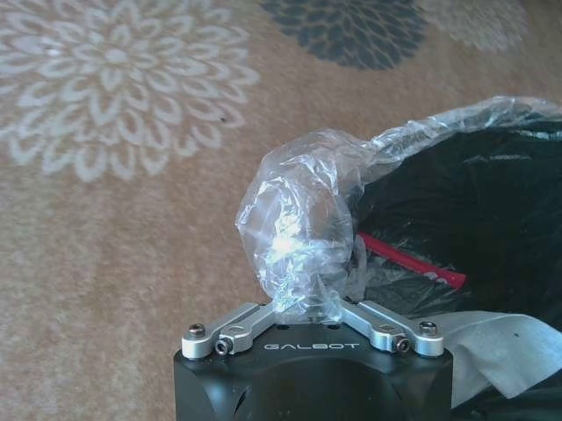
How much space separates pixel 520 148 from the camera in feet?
0.671

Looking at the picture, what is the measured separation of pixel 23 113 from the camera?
0.480 meters

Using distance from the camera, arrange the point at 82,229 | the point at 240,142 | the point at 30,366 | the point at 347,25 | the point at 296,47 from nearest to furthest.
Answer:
the point at 30,366, the point at 82,229, the point at 240,142, the point at 296,47, the point at 347,25

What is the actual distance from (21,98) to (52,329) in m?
0.328

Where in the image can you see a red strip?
(410, 260)

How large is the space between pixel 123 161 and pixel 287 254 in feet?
1.373

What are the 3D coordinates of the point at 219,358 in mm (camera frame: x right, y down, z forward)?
(-23, 53, 128)

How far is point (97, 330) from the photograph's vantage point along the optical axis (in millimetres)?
404

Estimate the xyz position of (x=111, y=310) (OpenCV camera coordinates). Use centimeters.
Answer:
(-20.7, 11.5, 41.6)

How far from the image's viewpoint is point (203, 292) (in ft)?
1.470

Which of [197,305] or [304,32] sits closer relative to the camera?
[197,305]

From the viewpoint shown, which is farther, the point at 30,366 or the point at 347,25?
the point at 347,25

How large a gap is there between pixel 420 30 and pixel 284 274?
2.608 feet

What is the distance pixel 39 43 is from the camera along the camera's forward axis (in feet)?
1.723

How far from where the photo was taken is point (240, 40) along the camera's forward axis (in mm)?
619

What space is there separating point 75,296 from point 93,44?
39.9 centimetres

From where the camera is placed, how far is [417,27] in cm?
74.7

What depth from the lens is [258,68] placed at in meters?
0.605

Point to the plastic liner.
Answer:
(299, 232)
